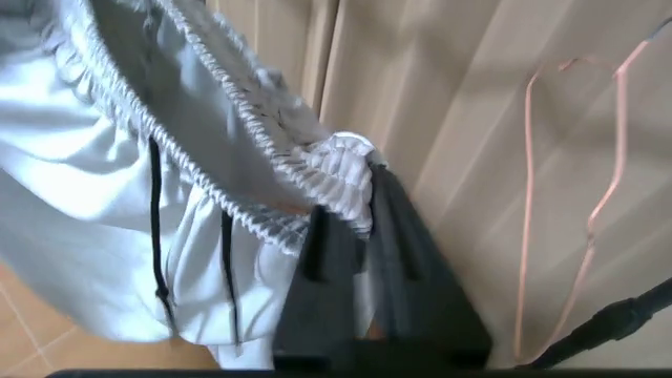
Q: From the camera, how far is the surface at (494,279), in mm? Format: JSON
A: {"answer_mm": 813}
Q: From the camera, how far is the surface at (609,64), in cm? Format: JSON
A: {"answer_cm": 47.8}
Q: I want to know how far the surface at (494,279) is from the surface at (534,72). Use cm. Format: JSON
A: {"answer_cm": 49.3}
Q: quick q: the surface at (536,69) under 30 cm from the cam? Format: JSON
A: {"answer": false}
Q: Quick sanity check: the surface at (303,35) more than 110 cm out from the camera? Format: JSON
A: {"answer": false}
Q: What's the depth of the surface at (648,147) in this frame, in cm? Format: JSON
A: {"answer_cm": 50.2}
